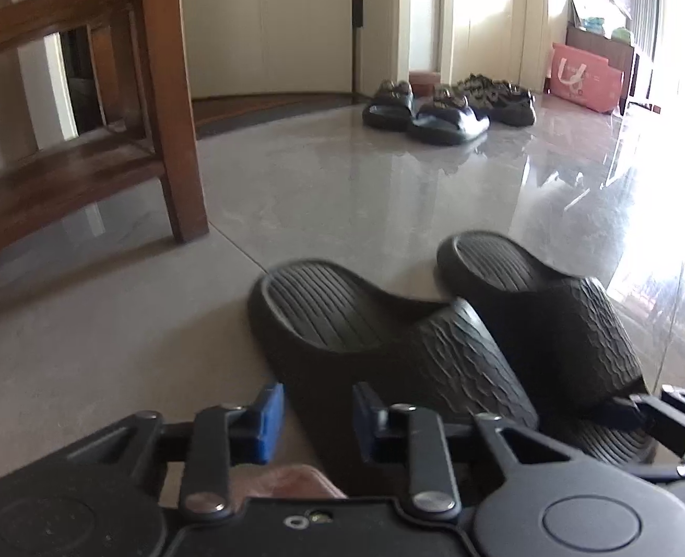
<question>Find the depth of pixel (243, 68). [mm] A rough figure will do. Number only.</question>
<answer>1020</answer>
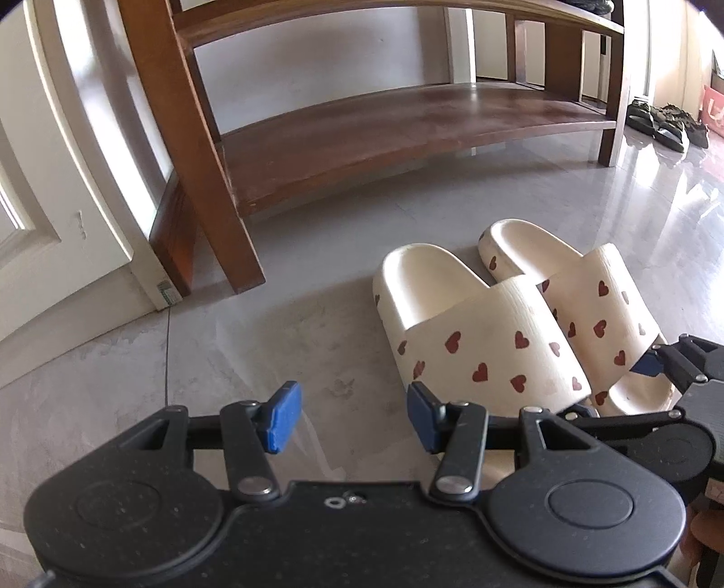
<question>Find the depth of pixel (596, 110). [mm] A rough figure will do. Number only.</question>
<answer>423</answer>
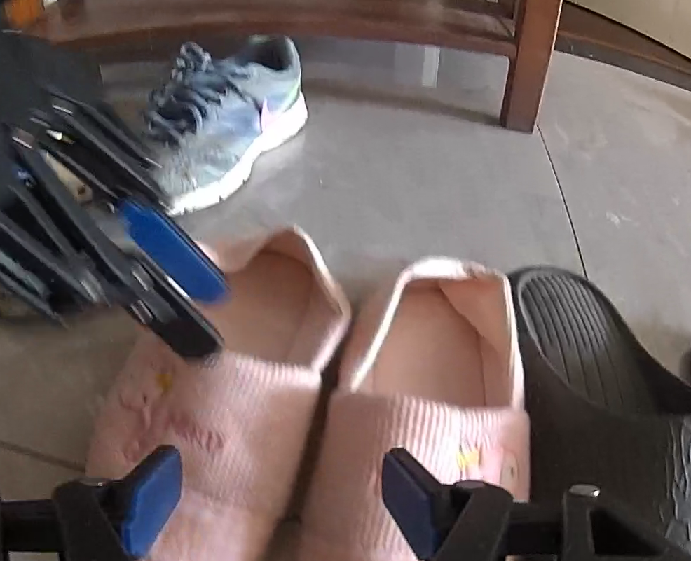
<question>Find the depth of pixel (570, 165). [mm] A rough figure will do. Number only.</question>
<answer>493</answer>
